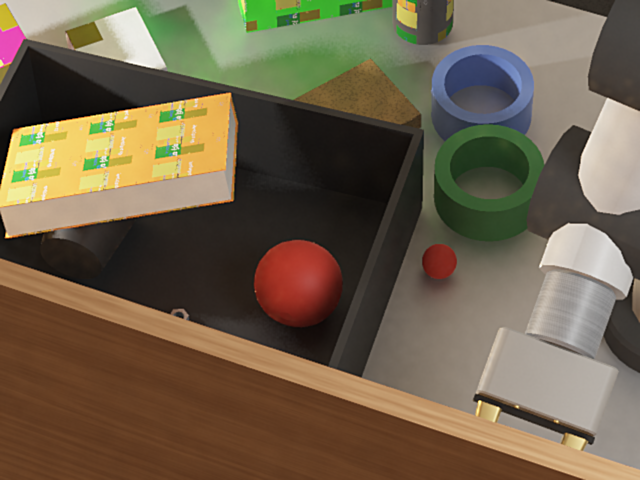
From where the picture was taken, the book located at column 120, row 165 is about 2.14 meters away.
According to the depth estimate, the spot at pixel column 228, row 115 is 2.18 meters from the camera.
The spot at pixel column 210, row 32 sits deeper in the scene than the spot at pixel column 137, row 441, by 0.66 meters.
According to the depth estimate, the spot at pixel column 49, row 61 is 2.29 meters from the camera.
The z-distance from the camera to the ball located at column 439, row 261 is 2.23 meters.
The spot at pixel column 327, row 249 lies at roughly 2.27 meters from the camera.
